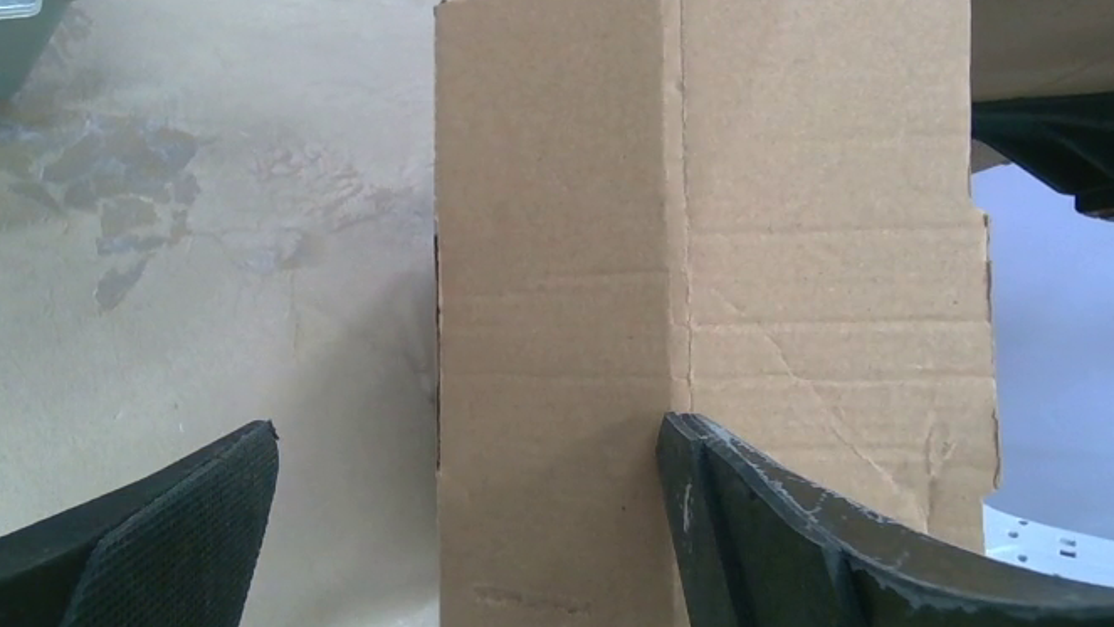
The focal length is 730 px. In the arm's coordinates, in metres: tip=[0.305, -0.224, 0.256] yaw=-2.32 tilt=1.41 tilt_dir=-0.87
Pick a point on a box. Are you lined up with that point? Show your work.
Box: pixel (716, 69)
Going straight down, the gripper lands at: (147, 582)
Offset right in the image ~ 0.027 m
Offset up in the image ~ 0.077 m
Image right, in the arm's axes = (cos(yaw), sin(yaw)) = (cos(-2.32), sin(-2.32)) = (-0.681, -0.732)
Image up, in the arm's axes = (-sin(yaw), cos(yaw)) = (0.732, -0.681)
Move = offset right * image right + offset up * image up = 0.027 * (-0.681, -0.732) + 0.077 * (0.732, -0.681) = (0.038, -0.072) m
Goal = tip + move = (0.305, -0.224) + (0.038, -0.072) = (0.343, -0.296) m
Distance to move = sqrt(0.038**2 + (-0.072)**2) = 0.081 m
Lined up (within 0.02 m)? 0.081 >= 0.02, so no
